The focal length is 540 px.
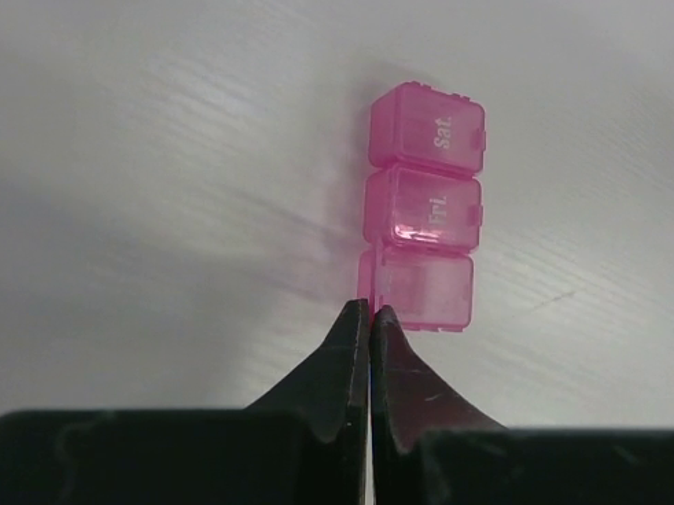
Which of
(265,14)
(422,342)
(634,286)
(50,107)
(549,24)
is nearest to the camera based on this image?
(50,107)

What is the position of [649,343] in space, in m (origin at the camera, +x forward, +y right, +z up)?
(0.275, 0.167, -0.049)

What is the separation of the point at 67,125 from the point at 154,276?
0.050m

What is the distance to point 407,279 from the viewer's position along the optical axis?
182mm

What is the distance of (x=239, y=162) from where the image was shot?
17.8 cm

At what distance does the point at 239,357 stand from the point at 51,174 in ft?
0.257

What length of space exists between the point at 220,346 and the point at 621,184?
0.213 meters

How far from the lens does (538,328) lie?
238 millimetres

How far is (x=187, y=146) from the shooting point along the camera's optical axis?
171 mm

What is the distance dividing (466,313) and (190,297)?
0.310 ft

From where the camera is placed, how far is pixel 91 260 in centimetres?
15.9

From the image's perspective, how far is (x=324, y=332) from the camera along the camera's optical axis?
192 mm

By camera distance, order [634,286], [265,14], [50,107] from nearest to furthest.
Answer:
[50,107] < [265,14] < [634,286]

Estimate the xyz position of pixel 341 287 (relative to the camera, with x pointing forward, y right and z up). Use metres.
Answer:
(0.195, 0.002, -0.013)

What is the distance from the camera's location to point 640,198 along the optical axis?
271mm

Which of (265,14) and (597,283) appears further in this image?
(597,283)

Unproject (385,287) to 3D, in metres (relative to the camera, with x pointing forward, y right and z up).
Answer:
(0.179, 0.016, -0.012)

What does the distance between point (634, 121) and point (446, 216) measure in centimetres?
15.3

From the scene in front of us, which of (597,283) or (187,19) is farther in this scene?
(597,283)

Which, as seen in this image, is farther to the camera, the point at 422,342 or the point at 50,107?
the point at 422,342

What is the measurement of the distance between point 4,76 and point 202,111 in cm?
5.3

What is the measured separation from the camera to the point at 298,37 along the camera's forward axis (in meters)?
0.188

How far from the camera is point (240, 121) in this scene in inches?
7.03
